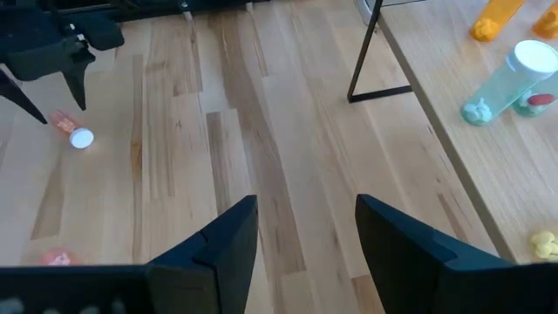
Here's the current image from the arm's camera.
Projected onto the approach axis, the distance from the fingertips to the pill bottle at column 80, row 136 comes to 9.9 inches.
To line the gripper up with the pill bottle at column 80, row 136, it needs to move 10.8 inches left.
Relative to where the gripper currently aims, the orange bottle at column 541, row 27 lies 8.9 inches right and 3.0 inches up.
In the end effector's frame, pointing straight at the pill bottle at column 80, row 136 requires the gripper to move down.
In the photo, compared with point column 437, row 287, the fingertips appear higher.
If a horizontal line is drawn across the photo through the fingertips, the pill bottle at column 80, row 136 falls above it.
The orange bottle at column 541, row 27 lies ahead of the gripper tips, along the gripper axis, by 7.5 inches.
